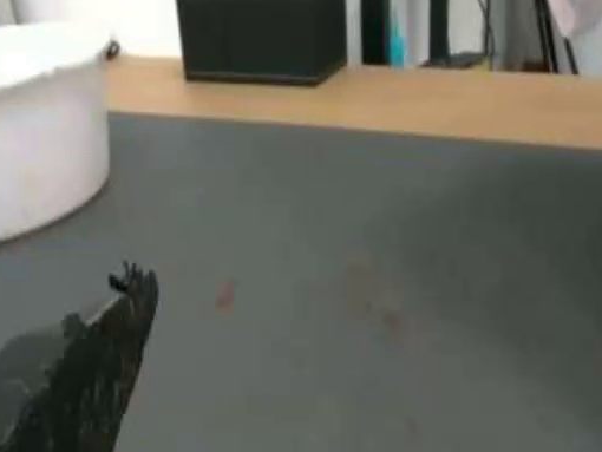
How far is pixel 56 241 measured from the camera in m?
0.46

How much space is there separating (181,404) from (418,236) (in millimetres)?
193

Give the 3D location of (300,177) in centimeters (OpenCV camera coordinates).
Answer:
(0.2, -3.2, 51.2)

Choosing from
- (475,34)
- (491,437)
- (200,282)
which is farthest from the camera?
(475,34)

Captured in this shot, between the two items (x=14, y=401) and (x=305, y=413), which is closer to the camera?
(x=14, y=401)

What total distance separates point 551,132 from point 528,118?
0.04 m

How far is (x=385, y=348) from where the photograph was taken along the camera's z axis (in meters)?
0.31

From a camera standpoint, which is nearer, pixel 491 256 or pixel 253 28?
pixel 491 256

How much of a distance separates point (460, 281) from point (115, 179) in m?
0.34

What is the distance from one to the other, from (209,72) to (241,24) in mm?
74

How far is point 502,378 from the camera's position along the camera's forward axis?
0.28 m

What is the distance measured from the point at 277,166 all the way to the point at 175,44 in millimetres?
505

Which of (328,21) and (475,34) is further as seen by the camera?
(475,34)

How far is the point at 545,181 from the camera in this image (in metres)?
0.46

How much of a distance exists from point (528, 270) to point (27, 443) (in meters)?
0.33

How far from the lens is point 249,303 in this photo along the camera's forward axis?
36.2 centimetres

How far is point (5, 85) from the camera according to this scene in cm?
40.3

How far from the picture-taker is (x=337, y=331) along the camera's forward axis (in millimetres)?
329

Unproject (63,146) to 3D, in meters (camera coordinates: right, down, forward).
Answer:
(-0.176, -0.043, 0.448)

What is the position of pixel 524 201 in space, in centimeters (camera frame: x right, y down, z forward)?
(17.5, -1.5, 43.3)

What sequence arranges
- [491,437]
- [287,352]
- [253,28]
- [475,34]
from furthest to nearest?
[475,34] > [253,28] > [287,352] > [491,437]

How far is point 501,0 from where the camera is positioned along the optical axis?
2305 millimetres

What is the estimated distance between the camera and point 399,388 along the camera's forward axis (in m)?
0.28
